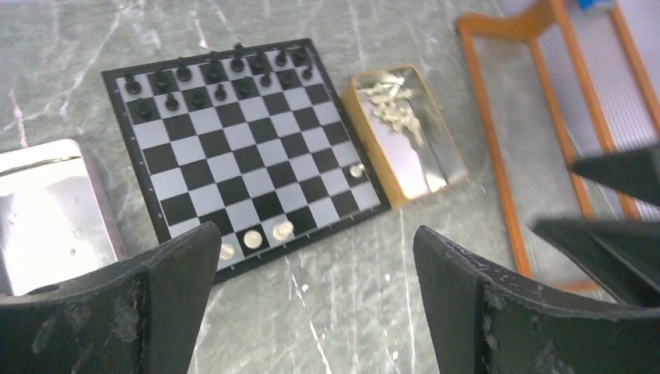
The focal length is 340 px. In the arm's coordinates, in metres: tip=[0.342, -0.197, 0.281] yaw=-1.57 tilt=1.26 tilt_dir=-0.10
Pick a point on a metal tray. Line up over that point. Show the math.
Metal tray: at (61, 239)
Where the gripper would land: (253, 280)
Error right in the picture ≈ -0.202 m
Error up in the picture ≈ 0.032 m
Picture right, in the arm's axes = (cos(yaw), sin(yaw)) = (cos(-1.57), sin(-1.57)) = (0.001, -1.000)
Picture up, in the arm's axes = (-sin(yaw), cos(yaw)) = (1.000, 0.001)
Move = error right * picture right + error up * picture up = -0.202 * (0.001, -1.000) + 0.032 * (1.000, 0.001) = (0.032, 0.202) m
Goal = tip + move = (0.342, -0.197) + (0.032, 0.202) = (0.374, 0.005) m
Distance to move = sqrt(0.032^2 + 0.202^2) = 0.205 m
Already lined up (within 0.02 m)? 0.205 >= 0.02, so no
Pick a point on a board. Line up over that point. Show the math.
Board: at (243, 159)
Where the gripper would land: (253, 280)
Error right in the picture ≈ -0.027 m
Error up in the picture ≈ 0.143 m
Picture right, in the arm's axes = (cos(yaw), sin(yaw)) = (cos(-1.57), sin(-1.57)) = (0.001, -1.000)
Picture up, in the arm's axes = (-sin(yaw), cos(yaw)) = (1.000, 0.001)
Move = error right * picture right + error up * picture up = -0.027 * (0.001, -1.000) + 0.143 * (1.000, 0.001) = (0.143, 0.027) m
Goal = tip + move = (0.342, -0.197) + (0.143, 0.027) = (0.485, -0.170) m
Distance to move = sqrt(0.143^2 + 0.027^2) = 0.146 m
Already lined up (within 0.02 m)? 0.146 >= 0.02, so no
